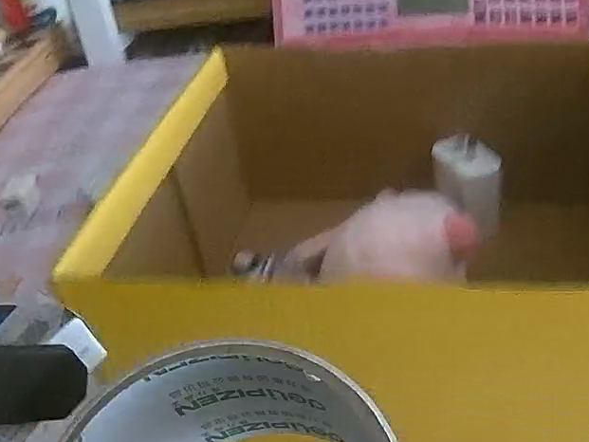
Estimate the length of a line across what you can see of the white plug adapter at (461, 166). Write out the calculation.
Physical span ~ 5.5 cm
Edges: (438, 140), (499, 207)
Span in the image = sqrt((499 - 438)**2 + (207 - 140)**2) = 91 px
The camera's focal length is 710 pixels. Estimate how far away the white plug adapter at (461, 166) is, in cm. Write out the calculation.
Depth = focal length * physical span / span in the image = 710 * 5.5 / 91 = 42.9 cm
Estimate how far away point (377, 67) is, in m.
0.411
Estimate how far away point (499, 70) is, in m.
0.401
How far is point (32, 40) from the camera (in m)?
0.711
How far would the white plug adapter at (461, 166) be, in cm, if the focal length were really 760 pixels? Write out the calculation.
Depth = focal length * physical span / span in the image = 760 * 5.5 / 91 = 45.9 cm
